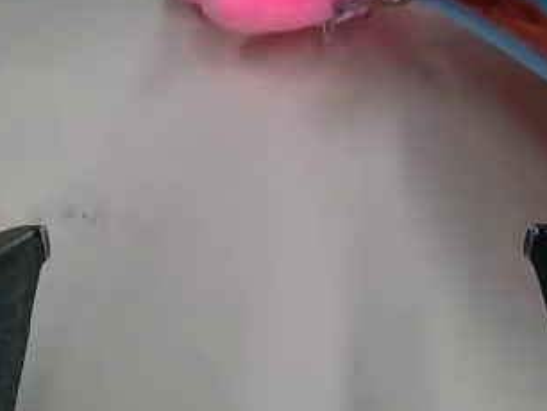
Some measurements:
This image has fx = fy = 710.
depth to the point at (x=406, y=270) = 19.6 cm.
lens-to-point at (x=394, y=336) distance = 18.3 cm.
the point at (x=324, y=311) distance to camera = 18.9 cm.
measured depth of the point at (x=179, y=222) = 21.1 cm.
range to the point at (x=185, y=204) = 21.6 cm.
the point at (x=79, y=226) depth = 21.0 cm.
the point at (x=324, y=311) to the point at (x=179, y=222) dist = 5.3 cm.
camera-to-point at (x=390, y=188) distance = 21.3 cm.
